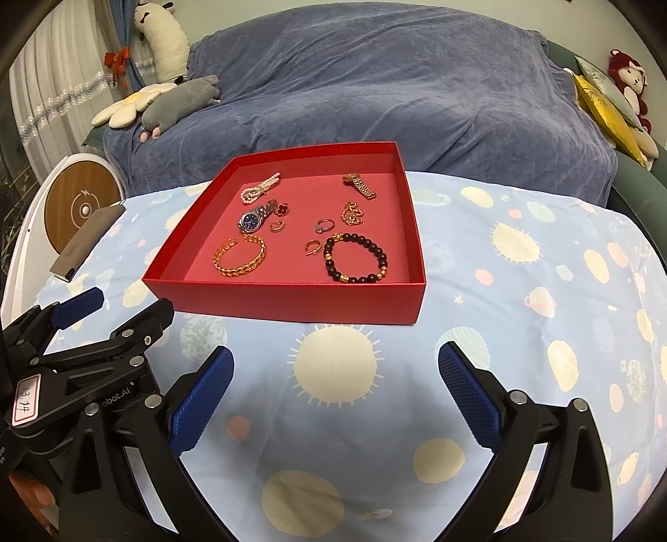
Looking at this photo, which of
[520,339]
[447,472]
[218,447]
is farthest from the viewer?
[520,339]

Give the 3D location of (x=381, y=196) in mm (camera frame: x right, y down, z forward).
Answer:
(59, -91, 302)

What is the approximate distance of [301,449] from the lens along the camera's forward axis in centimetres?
13.8

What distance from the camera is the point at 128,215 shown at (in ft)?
1.263

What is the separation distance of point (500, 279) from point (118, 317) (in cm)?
41.7

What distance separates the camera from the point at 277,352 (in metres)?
0.188

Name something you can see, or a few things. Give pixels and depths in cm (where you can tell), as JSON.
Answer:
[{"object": "gold cuff bangle", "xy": [240, 257]}, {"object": "red open box", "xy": [292, 302], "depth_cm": 18.0}, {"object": "black bead bracelet", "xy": [357, 259]}]

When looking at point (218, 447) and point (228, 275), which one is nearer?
point (218, 447)

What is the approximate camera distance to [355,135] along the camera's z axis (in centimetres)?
68.2

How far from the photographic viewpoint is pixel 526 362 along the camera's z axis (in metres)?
0.151

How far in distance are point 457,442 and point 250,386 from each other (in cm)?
15.3

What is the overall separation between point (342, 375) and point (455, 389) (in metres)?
0.100

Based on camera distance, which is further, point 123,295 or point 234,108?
point 234,108

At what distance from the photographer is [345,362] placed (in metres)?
0.178

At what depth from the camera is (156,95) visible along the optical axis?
77.6cm

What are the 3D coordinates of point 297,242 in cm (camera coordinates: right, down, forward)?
(-3.8, -2.9, 26.6)

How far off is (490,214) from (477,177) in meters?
0.509

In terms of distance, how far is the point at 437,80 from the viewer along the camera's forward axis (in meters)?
0.760
